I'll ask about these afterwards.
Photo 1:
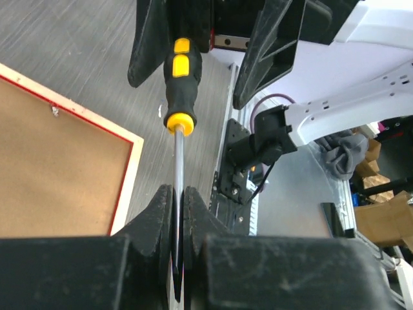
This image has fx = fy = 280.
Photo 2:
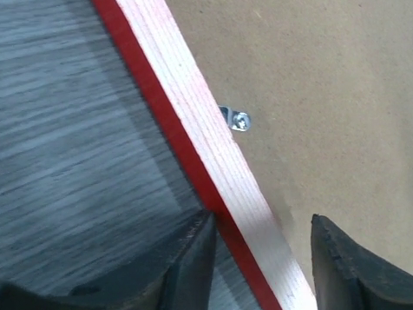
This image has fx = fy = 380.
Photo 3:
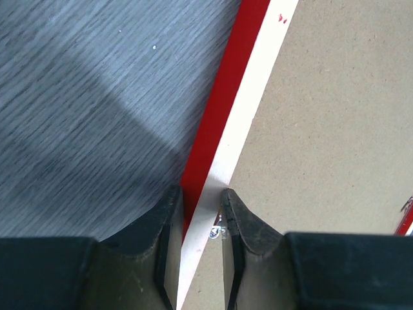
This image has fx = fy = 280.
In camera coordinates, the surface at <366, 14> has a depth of 6.6 inches.
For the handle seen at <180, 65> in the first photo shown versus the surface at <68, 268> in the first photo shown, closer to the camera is the surface at <68, 268> in the first photo shown.
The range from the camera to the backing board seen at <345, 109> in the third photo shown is 7.6 inches.
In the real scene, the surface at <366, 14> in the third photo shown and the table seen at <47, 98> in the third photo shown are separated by 7.1 inches, point to point.
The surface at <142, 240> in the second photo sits 5.5 inches from the camera.
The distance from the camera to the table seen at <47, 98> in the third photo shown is 4.1 inches.
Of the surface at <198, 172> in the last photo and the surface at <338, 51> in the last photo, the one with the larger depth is the surface at <338, 51> in the last photo.
